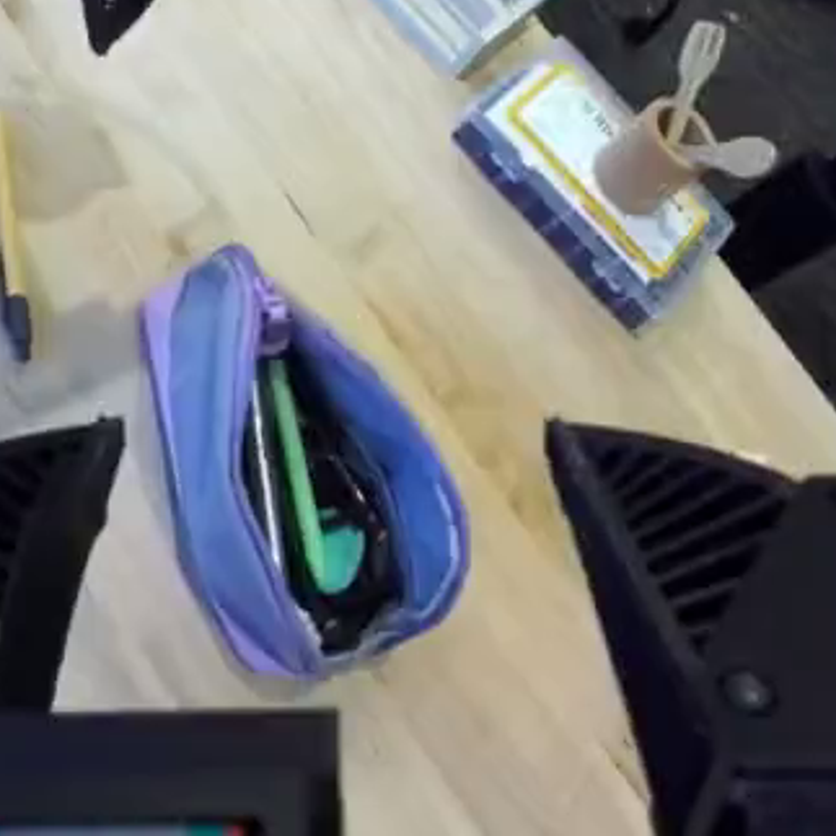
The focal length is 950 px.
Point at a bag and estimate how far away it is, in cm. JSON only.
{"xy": [226, 330], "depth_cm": 43.0}
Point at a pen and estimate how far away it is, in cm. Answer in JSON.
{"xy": [9, 242], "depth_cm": 48.9}
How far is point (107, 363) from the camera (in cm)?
49.4
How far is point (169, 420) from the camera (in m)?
0.470
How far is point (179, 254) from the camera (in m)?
0.537
